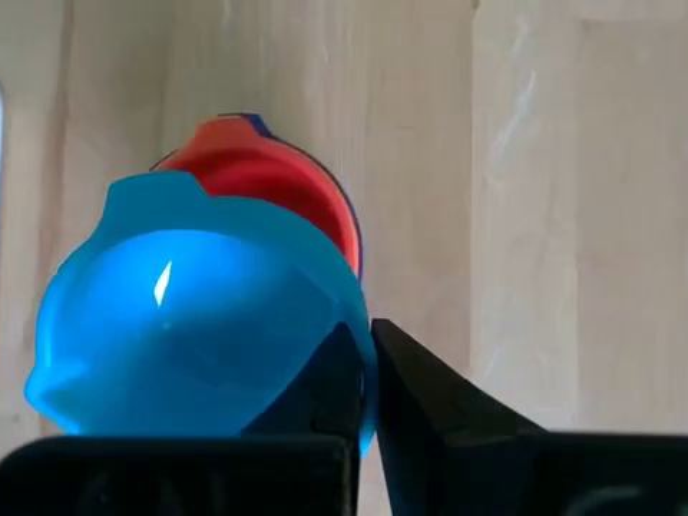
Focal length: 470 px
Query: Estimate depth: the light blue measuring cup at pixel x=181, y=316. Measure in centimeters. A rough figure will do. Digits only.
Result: 12
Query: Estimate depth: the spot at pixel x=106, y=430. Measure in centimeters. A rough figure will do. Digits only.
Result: 10
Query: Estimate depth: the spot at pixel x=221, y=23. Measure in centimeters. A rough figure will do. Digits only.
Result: 22
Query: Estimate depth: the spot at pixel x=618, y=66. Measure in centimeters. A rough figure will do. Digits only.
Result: 22
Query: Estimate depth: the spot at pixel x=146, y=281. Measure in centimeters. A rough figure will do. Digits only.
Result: 11
